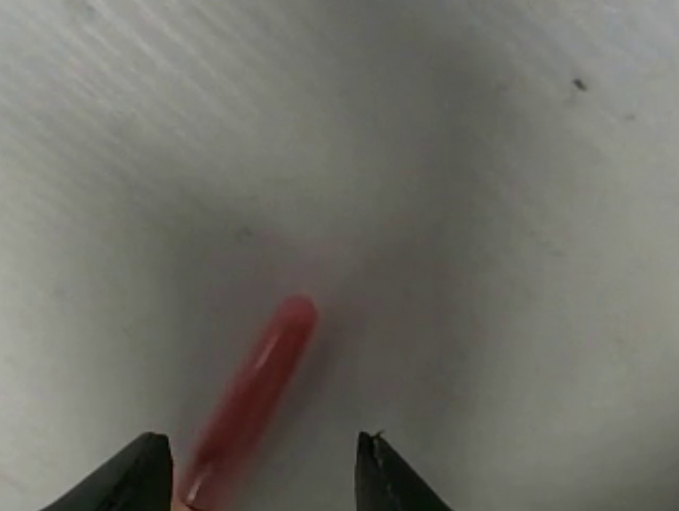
Where along the depth axis is the surface at (x=7, y=155), counting from the camera? In centimeters, please.
Answer: 13.4
The surface at (x=154, y=65) vs the surface at (x=255, y=407), which is nearer the lens?
Answer: surface at (x=154, y=65)
The surface at (x=598, y=291) or the surface at (x=329, y=435), which one's closer?
Answer: surface at (x=598, y=291)
how far away is the surface at (x=332, y=383) from the camera in this shot
In centimeters, please.
Answer: 14.7
The surface at (x=332, y=383) is how far from the surface at (x=598, y=291)? In centimeters, please.
Answer: 4.7
How far does the camera sit from the surface at (x=216, y=45)? In centimeters, please.
Answer: 12.2
